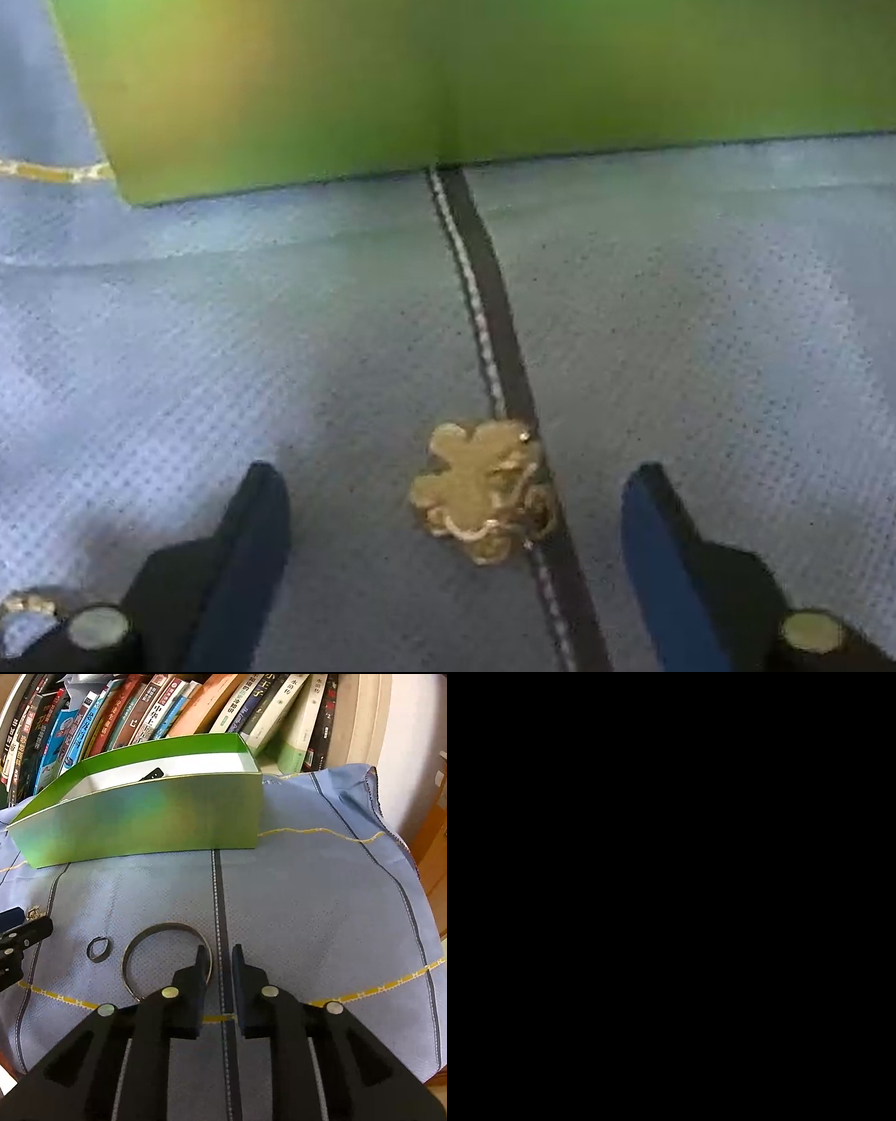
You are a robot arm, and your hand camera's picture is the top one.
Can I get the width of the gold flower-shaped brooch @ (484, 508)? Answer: 2.4 cm
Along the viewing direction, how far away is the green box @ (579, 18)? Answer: 14.0 cm
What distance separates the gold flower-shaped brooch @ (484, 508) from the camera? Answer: 12.1 cm
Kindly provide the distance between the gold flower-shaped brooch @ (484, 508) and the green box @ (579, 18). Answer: 8.9 cm
